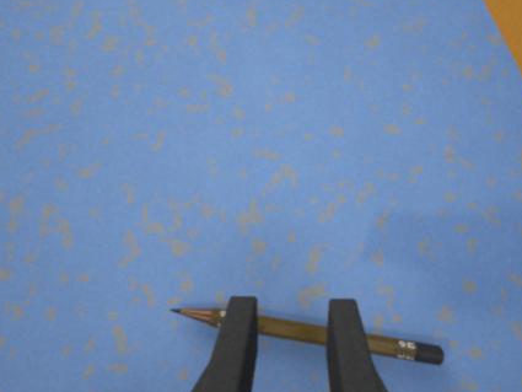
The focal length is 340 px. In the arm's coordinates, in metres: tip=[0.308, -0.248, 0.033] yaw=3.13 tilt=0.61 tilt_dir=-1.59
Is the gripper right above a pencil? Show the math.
Pencil: at (318, 336)
Going straight down, the gripper lands at: (291, 315)
Offset right in the picture ≈ 0.012 m
Offset up in the picture ≈ -0.009 m
Picture right, in the arm's axes = (cos(yaw), sin(yaw)) = (cos(3.13), sin(3.13)) = (-1.000, 0.012)
Picture up, in the arm's axes = (-sin(yaw), cos(yaw)) = (-0.012, -1.000)
Move = offset right * picture right + offset up * picture up = 0.012 * (-1.000, 0.012) + (-0.009) * (-0.012, -1.000) = (-0.012, 0.009) m
Target = tip + move = (0.308, -0.248) + (-0.012, 0.009) = (0.296, -0.239) m
Length of the move = sqrt((-0.012)^2 + 0.009^2) = 0.015 m
Lined up (within 0.02 m)? 0.015 < 0.02, so yes
